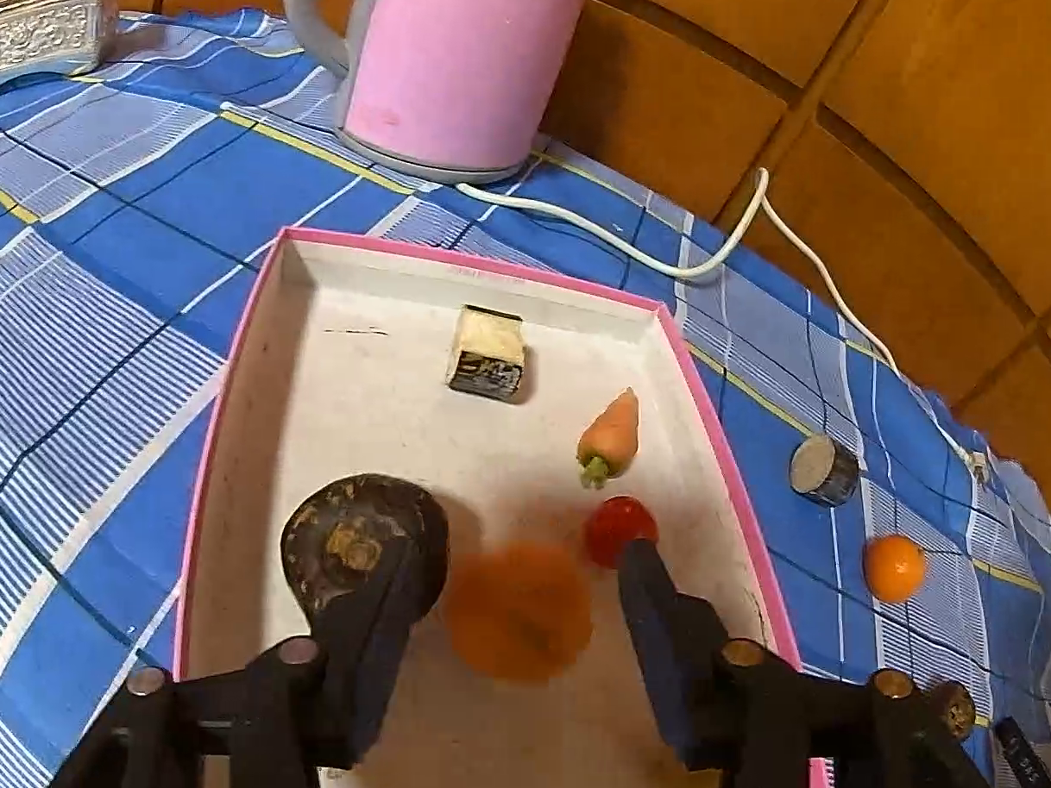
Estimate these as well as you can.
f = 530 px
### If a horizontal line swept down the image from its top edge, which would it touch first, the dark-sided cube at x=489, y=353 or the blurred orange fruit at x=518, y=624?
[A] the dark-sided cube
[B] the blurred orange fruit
[A] the dark-sided cube

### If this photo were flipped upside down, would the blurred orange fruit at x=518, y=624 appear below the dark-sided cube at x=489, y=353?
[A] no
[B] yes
[A] no

